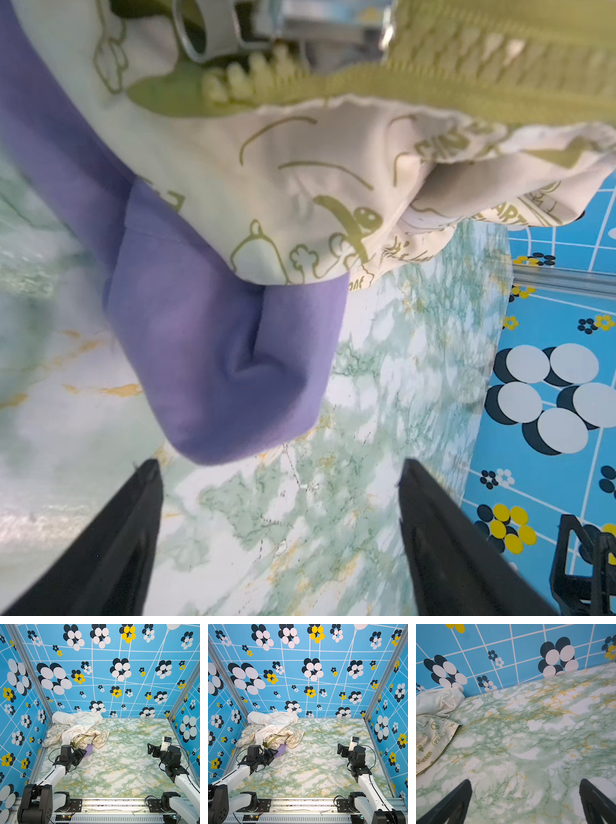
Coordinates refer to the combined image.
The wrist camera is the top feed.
- Along the tool's pointing axis, how far past the tip is the cream printed fabric at [298, 197]? Report lengths in millimetres. No need to be exact. Number only.
= 17
- Please tell me if, in the camera image, the end effector must shift up or down to be aimed at the cream printed fabric at [298, 197].
= up
- what sideways move puts the gripper in line with the cream printed fabric at [298, 197]? Report lengths in millimetres. No need to be exact. Number only. Use signs: + is right.
= 6
